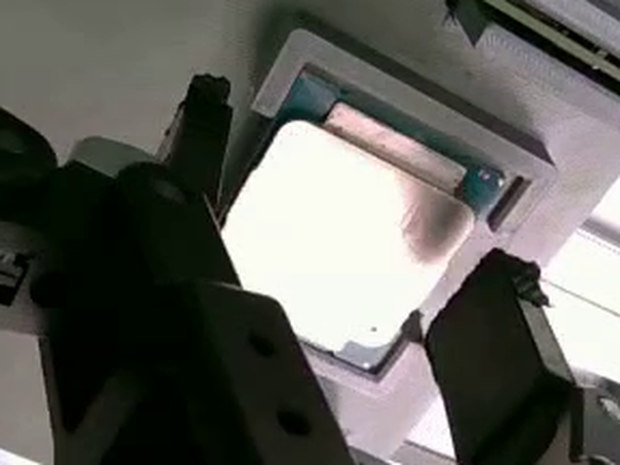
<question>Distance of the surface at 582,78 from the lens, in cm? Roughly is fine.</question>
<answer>~14 cm.</answer>
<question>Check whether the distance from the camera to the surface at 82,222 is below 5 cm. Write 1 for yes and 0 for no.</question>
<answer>0</answer>
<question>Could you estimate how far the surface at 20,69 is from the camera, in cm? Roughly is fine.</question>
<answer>~17 cm.</answer>
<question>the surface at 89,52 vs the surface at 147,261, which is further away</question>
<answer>The surface at 89,52.</answer>
